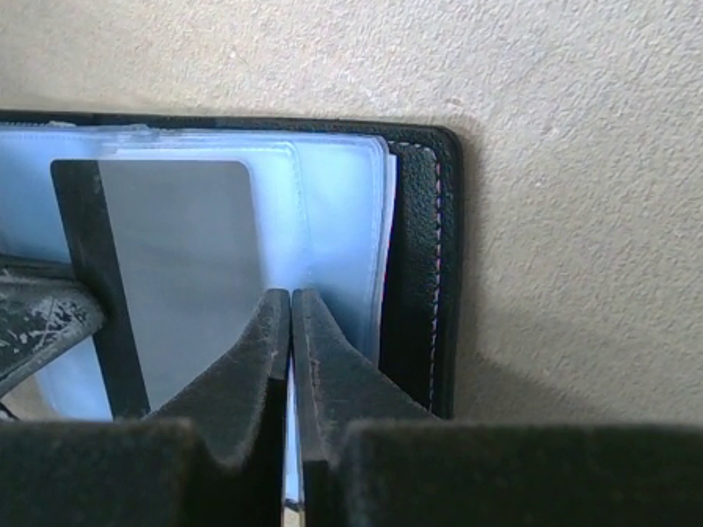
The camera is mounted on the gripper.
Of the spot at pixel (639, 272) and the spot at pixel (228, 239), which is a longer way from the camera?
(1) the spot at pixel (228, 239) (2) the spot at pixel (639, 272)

1

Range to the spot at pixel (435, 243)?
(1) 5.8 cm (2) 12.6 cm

2

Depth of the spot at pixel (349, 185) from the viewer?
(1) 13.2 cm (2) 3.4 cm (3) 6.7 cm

1

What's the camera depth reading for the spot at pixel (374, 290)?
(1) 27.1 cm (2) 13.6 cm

2

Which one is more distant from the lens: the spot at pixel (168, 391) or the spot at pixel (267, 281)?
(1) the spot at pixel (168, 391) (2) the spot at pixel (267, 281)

1

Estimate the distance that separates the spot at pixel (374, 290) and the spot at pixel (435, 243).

1.7 cm

